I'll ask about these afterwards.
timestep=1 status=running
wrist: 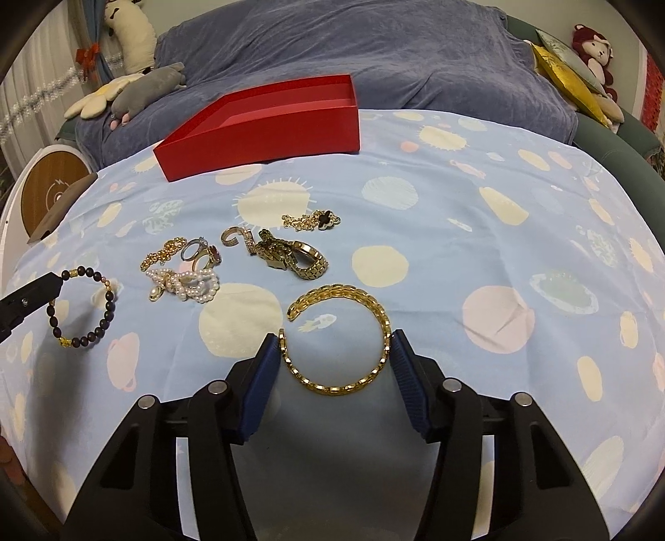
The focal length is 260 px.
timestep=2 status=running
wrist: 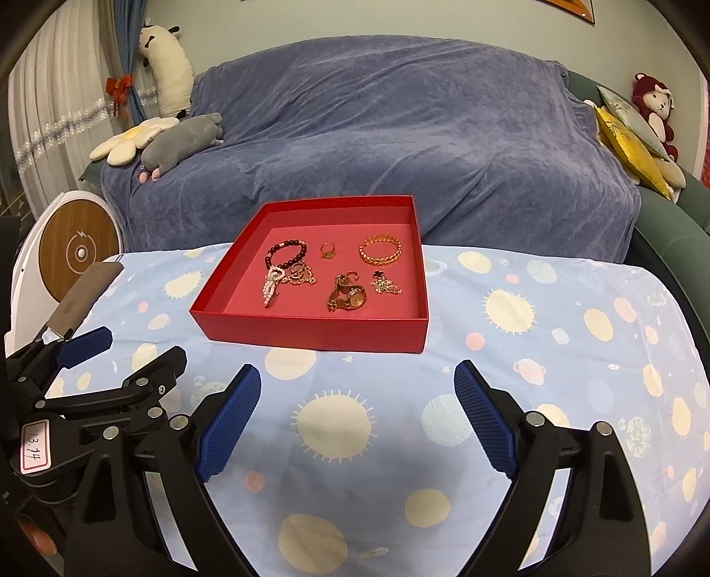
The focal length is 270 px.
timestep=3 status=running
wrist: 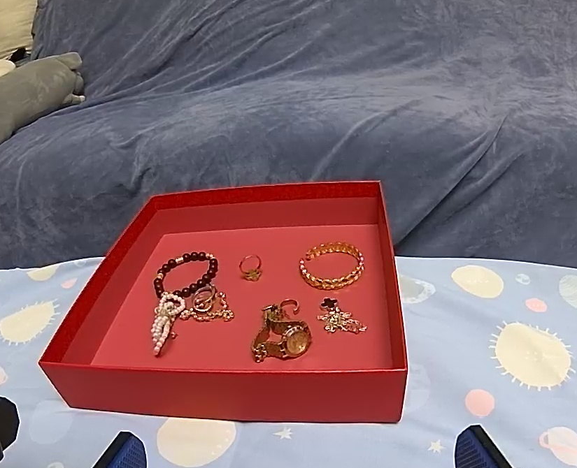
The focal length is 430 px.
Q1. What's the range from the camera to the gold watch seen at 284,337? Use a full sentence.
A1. The z-distance from the camera to the gold watch seen at 284,337 is 289 millimeters.

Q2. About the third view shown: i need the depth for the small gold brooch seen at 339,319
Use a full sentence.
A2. In camera coordinates, the small gold brooch seen at 339,319 has a depth of 319 millimeters.

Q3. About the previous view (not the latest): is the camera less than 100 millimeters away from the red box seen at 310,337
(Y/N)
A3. N

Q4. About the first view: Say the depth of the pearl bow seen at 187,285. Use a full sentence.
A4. The camera is separated from the pearl bow seen at 187,285 by 145 millimeters.

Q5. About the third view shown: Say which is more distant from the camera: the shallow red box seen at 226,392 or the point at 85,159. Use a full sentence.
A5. As for the shallow red box seen at 226,392 and the point at 85,159, the farther away is the point at 85,159.

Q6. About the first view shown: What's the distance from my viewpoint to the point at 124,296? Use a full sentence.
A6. The depth of the point at 124,296 is 154 millimeters.

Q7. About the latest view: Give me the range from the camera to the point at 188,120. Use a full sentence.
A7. The point at 188,120 lies at roughly 852 millimeters from the camera.

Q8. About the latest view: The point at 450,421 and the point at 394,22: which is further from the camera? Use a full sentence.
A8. Checking the point at 450,421 against the point at 394,22, the farther from the camera turns out to be the point at 394,22.

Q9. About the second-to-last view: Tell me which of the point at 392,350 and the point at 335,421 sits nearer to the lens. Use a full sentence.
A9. The point at 392,350 and the point at 335,421 differ in depth, and the closer of them is the point at 335,421.

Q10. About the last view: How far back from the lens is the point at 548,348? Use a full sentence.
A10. The z-distance from the camera to the point at 548,348 is 275 millimeters.

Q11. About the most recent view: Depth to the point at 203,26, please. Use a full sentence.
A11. The distance from the camera to the point at 203,26 is 1105 millimeters.

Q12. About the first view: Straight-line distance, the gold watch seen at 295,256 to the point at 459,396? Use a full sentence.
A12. The actual distance between the gold watch seen at 295,256 and the point at 459,396 is close to 119 millimeters.

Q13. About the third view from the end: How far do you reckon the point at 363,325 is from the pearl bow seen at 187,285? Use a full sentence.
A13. Going straight from the point at 363,325 to the pearl bow seen at 187,285 covers 112 millimeters.

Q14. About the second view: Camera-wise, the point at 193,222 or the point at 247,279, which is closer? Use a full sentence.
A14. Between the point at 193,222 and the point at 247,279, the one closer to the camera is the point at 247,279.

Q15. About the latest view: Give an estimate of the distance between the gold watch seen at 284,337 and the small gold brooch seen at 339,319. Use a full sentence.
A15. The distance of the gold watch seen at 284,337 from the small gold brooch seen at 339,319 is about 51 millimeters.

